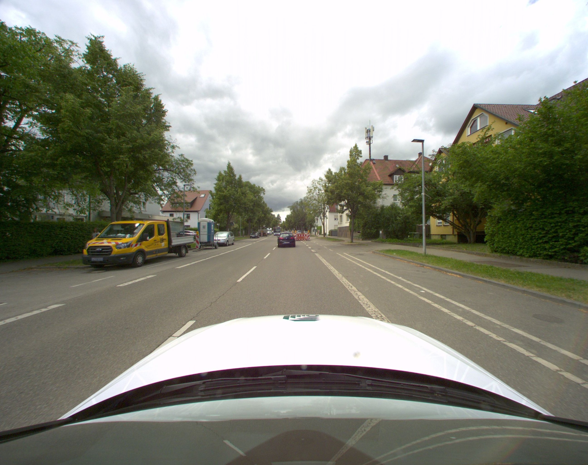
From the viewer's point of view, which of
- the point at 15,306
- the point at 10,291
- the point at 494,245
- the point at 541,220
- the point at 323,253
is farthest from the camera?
the point at 323,253

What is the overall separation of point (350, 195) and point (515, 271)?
16.0 metres

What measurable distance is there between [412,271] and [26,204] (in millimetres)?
20250

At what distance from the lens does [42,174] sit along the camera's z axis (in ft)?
37.0

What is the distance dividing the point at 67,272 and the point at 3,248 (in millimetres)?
5416

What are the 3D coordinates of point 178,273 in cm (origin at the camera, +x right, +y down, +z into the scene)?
(-444, 157, 819)

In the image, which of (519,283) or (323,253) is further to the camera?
(323,253)

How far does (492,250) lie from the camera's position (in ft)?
35.2

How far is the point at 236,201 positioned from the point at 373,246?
2202 centimetres

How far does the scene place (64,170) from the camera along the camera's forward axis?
10.3m

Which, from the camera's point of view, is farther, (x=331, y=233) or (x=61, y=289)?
(x=331, y=233)

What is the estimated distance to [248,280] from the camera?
23.0ft

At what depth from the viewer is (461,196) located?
1571 cm

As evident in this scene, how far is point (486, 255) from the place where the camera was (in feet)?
36.1

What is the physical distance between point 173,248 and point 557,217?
18.1m

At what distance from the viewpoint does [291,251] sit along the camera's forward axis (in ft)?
54.7

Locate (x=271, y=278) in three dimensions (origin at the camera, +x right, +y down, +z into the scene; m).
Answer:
(-0.87, 1.52, 7.26)

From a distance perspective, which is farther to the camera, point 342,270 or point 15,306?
point 342,270

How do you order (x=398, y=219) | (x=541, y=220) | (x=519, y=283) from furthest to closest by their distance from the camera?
(x=398, y=219) → (x=541, y=220) → (x=519, y=283)

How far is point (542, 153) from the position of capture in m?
7.26

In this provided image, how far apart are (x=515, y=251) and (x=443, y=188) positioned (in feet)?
23.1

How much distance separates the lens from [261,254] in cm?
1476

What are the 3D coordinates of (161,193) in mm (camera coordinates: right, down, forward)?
(-15332, -4139, 24624)
